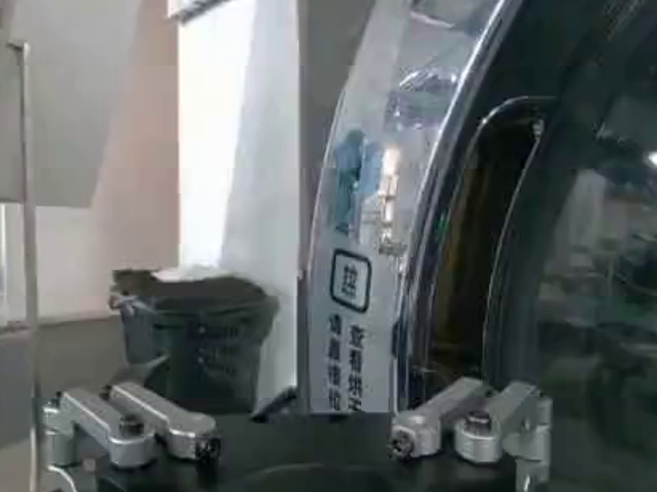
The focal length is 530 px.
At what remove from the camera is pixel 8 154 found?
3.923ft

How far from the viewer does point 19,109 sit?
1193 mm

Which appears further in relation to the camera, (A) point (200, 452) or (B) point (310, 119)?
(B) point (310, 119)

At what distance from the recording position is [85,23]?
4.205ft

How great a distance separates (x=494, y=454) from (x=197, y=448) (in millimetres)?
73

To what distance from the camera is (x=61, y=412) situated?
0.142m

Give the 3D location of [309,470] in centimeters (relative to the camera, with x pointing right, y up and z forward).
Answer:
(-0.5, -5.3, 12.5)

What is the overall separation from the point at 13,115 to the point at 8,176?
147mm

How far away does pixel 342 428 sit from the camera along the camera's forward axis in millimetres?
149

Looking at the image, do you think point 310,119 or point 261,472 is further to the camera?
point 310,119

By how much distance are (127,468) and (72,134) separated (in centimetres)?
141.9

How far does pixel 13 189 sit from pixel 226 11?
945mm

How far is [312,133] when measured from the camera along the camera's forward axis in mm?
300

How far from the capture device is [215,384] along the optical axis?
1474 millimetres

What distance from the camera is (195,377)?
1.431 m

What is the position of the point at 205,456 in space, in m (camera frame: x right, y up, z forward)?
(-0.030, -0.051, 0.127)

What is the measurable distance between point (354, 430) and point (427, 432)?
0.022 m

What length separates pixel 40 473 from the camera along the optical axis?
117.7 centimetres

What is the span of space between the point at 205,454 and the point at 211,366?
139.3 cm

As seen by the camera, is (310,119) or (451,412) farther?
(310,119)

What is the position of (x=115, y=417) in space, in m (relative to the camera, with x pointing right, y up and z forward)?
(-0.056, -0.045, 0.133)
